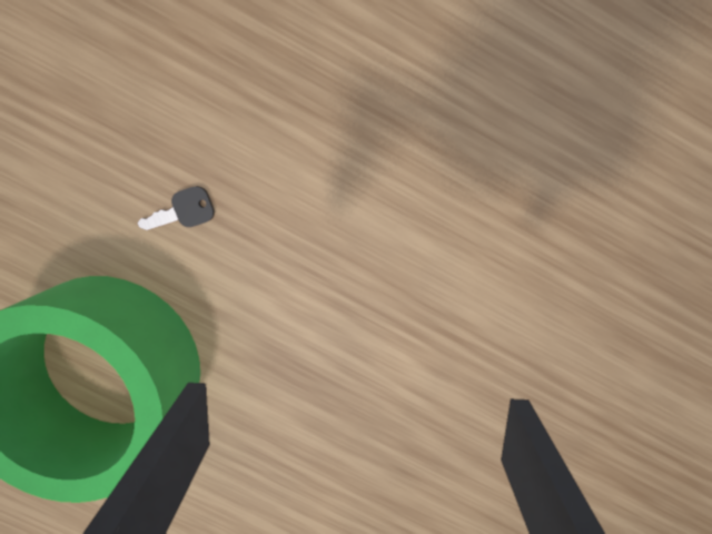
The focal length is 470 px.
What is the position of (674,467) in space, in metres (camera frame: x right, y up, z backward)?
(0.179, -0.113, -0.264)

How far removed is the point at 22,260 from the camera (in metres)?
0.251

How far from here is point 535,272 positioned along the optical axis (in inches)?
9.44

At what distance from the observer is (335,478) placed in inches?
10.87

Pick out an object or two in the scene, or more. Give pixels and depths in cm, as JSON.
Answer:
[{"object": "key", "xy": [184, 209], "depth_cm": 23.6}]

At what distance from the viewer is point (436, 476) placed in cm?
27.3

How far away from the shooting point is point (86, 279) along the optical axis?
0.243m

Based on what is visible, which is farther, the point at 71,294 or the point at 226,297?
the point at 226,297

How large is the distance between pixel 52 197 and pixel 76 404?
0.390ft

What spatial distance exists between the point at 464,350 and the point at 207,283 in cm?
14.2

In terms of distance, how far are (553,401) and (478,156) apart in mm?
139

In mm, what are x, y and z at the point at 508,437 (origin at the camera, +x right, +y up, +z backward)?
(43, -48, -133)

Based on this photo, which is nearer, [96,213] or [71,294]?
[71,294]

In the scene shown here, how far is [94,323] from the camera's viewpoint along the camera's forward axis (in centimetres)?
20.5

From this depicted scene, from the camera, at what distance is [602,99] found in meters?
0.218

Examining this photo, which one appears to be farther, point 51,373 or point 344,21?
point 51,373

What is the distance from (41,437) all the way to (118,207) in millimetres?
126

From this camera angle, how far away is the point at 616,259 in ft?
0.775
